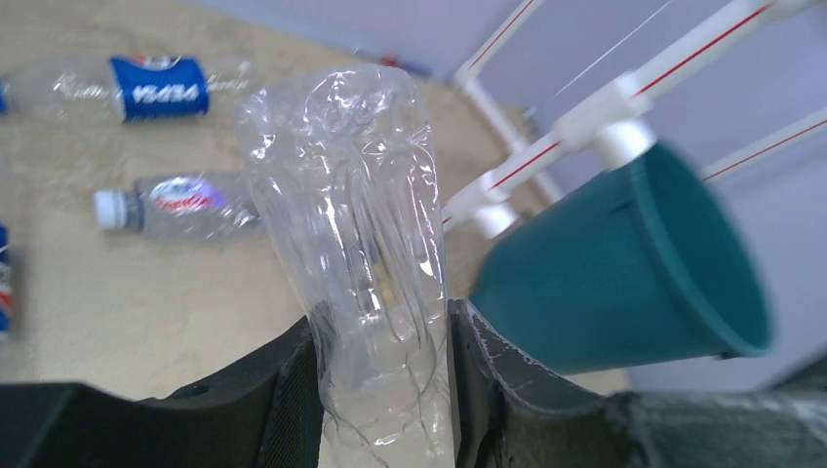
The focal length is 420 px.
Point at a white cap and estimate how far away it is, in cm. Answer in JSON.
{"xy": [110, 199], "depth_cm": 34.0}
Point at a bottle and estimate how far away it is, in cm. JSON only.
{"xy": [76, 87], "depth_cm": 36.2}
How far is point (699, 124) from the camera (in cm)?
69.7
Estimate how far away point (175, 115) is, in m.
0.418
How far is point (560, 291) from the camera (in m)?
0.451
